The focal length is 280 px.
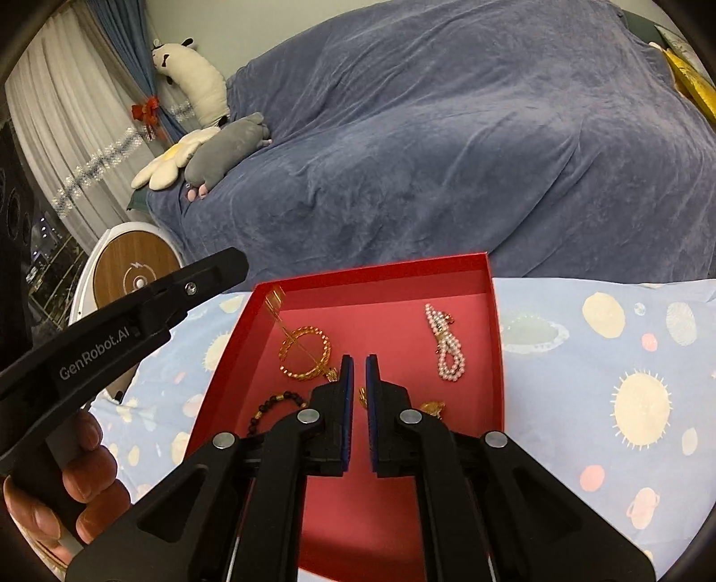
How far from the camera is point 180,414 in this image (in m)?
0.27

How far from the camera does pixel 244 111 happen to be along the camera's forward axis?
1.13 meters

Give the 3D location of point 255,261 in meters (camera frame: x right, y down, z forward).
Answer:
(-0.372, -0.106, 0.946)

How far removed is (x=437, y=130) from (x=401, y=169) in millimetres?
131

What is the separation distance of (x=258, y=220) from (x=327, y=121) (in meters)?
0.47

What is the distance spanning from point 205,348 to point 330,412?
0.32 meters

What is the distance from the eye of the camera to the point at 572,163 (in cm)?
41.8

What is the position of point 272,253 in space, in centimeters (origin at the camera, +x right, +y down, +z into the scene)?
(-28.9, -12.7, 89.6)

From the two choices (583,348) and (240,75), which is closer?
(583,348)

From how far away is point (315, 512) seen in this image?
0.16 meters

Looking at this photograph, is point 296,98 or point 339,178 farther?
point 296,98

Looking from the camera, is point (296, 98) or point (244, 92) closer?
point (296, 98)

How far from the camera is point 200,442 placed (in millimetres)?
192

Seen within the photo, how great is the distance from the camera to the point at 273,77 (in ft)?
3.29

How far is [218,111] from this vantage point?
1235 mm

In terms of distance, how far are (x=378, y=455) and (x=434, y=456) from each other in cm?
1.7

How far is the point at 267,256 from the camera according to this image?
91.3cm

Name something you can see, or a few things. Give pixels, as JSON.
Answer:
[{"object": "patterned cloth", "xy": [604, 358]}]
